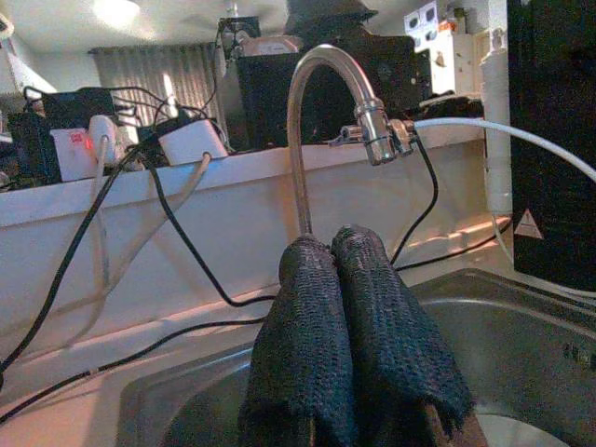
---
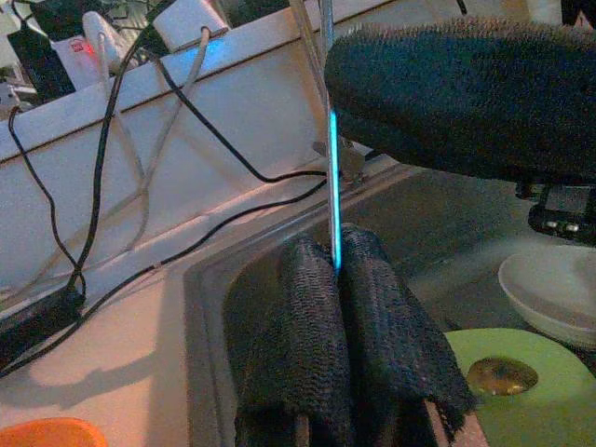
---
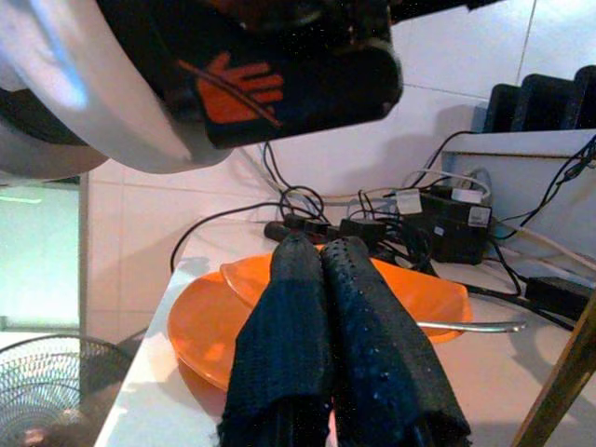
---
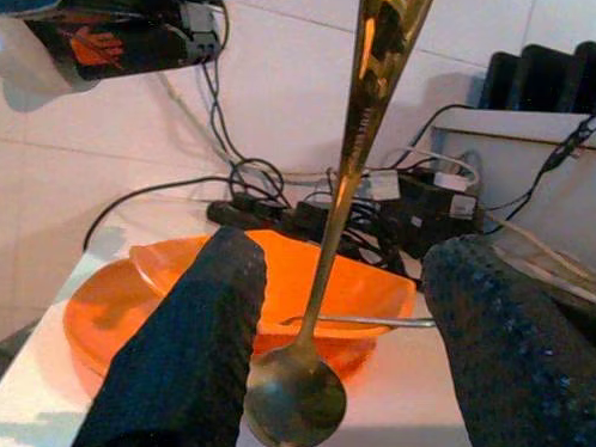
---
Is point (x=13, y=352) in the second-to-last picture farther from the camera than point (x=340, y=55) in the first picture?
yes

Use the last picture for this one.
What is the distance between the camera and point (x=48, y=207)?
82.3 cm

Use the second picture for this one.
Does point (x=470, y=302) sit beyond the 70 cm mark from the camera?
no

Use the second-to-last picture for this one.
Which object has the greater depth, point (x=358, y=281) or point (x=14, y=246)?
point (x=14, y=246)

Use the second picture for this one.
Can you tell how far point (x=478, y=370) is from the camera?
39.2 cm

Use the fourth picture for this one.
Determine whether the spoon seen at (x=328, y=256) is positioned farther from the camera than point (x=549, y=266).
no

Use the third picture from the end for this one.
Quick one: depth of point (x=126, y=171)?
46.7 cm

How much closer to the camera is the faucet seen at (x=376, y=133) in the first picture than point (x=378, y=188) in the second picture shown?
18.9 cm

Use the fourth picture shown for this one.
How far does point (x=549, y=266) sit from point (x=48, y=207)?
77.7 cm

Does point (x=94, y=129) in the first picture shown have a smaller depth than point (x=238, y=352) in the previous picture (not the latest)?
no

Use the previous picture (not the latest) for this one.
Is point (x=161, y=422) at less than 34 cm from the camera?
yes

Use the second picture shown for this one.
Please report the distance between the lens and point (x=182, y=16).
41.8 cm

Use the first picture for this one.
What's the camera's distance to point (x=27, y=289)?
42.5 cm

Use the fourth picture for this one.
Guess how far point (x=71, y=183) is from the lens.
81.9 cm

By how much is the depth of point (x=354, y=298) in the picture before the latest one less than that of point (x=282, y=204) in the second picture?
47.4 cm

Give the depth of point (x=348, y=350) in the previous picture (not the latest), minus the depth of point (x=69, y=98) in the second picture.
-35.9 cm

